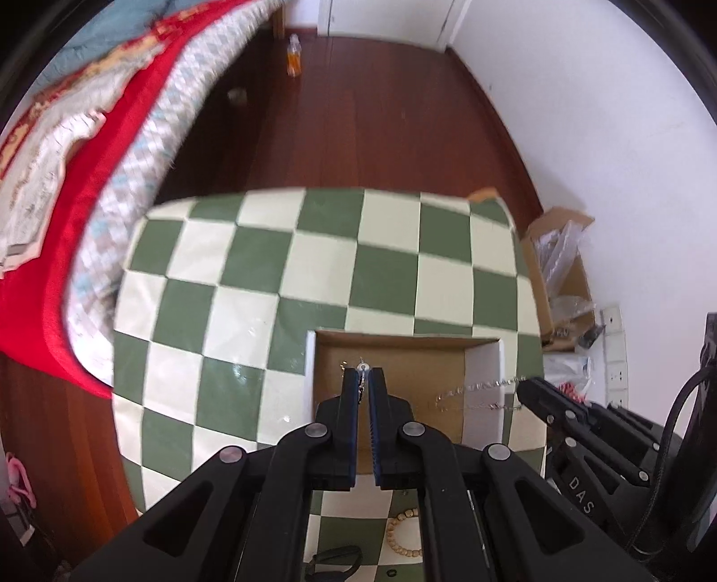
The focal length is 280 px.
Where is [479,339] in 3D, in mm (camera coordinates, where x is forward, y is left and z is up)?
(243, -113, -35)

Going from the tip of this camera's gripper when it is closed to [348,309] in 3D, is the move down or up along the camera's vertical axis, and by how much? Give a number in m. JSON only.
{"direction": "up", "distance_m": 0.028}

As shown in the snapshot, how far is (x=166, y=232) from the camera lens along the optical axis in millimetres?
288

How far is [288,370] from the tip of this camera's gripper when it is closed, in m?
0.165

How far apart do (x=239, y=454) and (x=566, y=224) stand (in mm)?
937

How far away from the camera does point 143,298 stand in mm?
263

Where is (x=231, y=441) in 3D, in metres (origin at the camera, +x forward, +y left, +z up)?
(0.243, 0.138, -0.148)

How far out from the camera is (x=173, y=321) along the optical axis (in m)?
0.264

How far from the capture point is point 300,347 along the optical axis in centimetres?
28.1

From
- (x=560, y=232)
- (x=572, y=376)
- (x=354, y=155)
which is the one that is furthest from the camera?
(x=354, y=155)

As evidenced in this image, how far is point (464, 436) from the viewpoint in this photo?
27.6 centimetres

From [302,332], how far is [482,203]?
32.1 cm

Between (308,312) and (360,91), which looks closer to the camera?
(308,312)

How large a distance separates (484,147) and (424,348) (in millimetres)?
1211

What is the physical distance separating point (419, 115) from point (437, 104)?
0.188 meters

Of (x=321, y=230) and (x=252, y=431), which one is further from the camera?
(x=321, y=230)

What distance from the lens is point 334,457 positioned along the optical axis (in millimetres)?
68

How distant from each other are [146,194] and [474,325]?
534mm

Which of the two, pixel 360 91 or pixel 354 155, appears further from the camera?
pixel 360 91

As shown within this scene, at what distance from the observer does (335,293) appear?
0.988 feet

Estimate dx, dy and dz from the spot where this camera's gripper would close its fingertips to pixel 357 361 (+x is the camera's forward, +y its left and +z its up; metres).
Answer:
(0.154, 0.003, -0.026)

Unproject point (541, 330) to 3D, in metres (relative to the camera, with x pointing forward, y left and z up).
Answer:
(0.642, -0.501, -0.075)

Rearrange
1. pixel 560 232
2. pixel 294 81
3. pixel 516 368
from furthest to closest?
pixel 294 81 > pixel 560 232 > pixel 516 368

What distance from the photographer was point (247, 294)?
28.6 cm

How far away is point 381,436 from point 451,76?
6.445 feet

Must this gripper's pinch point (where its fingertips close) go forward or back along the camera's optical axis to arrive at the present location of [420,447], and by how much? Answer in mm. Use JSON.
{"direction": "back", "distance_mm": 63}

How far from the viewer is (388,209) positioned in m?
0.339
